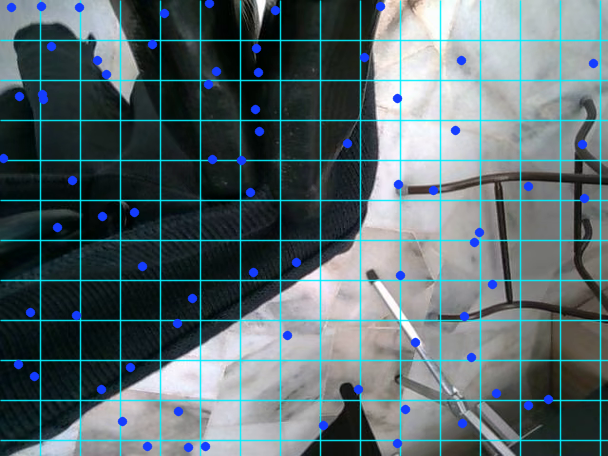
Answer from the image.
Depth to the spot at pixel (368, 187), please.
11.1 centimeters

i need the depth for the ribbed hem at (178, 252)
8.2 centimeters

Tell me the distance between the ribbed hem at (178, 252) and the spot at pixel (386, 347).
112.7 centimeters

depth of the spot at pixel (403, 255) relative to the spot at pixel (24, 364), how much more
92.5 centimeters

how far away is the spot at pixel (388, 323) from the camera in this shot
108.4 centimeters

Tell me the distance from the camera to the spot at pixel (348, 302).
100.1 centimeters

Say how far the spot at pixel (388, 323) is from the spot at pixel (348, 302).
16.6 centimeters

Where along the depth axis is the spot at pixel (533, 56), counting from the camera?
92.7 centimeters

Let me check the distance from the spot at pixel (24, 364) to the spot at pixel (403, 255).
98.0 centimeters

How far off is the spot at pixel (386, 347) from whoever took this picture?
111.9 centimeters

